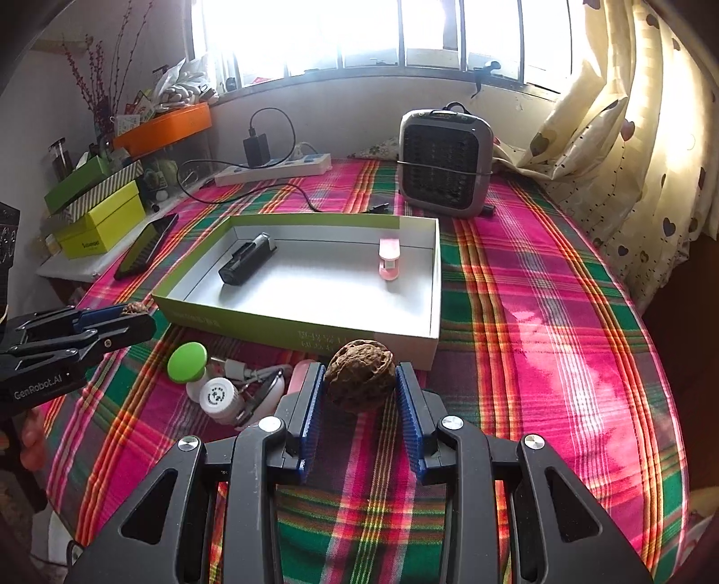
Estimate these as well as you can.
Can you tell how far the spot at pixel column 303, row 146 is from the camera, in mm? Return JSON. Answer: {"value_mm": 517}
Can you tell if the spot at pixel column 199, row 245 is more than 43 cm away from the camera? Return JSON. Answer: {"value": false}
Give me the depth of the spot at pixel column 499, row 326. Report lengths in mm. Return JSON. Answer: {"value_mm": 198}
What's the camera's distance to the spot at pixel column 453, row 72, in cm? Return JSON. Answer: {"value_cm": 41.8}
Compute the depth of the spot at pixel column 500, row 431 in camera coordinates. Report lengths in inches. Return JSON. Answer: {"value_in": 5.4}
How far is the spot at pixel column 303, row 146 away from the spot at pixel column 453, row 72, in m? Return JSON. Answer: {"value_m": 0.377}
